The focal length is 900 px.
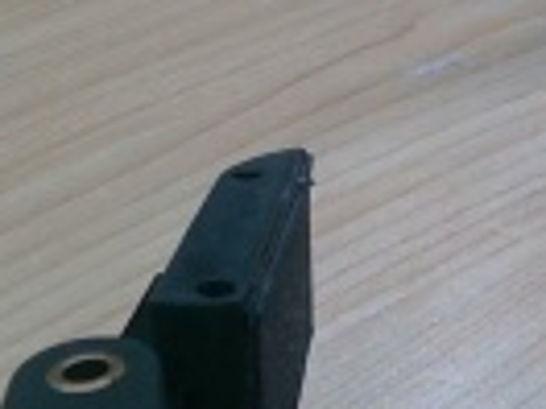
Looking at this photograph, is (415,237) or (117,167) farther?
(117,167)

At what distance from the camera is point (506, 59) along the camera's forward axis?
0.232m

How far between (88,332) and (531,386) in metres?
0.083

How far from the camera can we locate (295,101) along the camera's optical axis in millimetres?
226

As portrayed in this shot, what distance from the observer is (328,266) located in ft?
0.599

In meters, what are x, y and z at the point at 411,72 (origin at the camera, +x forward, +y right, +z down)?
(0.231, 0.036, -0.035)

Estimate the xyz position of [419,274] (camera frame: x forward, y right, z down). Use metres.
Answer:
(0.179, 0.030, 0.014)

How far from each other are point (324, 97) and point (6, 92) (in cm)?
8.1

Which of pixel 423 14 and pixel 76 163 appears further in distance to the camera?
pixel 423 14

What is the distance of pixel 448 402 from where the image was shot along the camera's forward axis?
0.511ft

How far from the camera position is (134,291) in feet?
0.599

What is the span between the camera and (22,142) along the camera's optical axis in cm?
22.2

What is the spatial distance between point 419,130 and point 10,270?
0.314ft

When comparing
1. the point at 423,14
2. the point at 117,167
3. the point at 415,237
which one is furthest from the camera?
the point at 423,14

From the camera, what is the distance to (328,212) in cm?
19.4

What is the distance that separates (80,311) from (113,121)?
6.0cm

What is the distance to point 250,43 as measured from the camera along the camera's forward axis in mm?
246

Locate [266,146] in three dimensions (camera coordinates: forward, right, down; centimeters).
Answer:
(21.3, -0.1, -1.4)

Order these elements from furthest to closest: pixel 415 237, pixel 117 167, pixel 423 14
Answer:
pixel 423 14 → pixel 117 167 → pixel 415 237

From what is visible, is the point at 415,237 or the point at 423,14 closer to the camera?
the point at 415,237

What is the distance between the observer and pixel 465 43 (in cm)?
23.9

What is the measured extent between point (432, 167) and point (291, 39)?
66 mm

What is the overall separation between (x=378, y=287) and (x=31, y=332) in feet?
0.218
